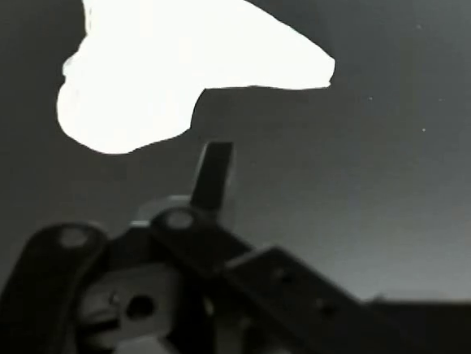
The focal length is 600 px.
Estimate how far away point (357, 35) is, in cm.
47.6
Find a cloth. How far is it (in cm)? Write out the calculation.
Position in the image: (145, 47)
Edge pixels: (85, 34), (312, 88)
Span in the image = sqrt((312 - 85)^2 + (88 - 34)^2) = 233 px
Actual span ≈ 18.2 cm
Distance = focal length * actual span / span in the image = 600 * 18.2 / 233 = 46.9 cm
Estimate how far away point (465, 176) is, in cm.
53.8
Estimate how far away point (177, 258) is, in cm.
10.5
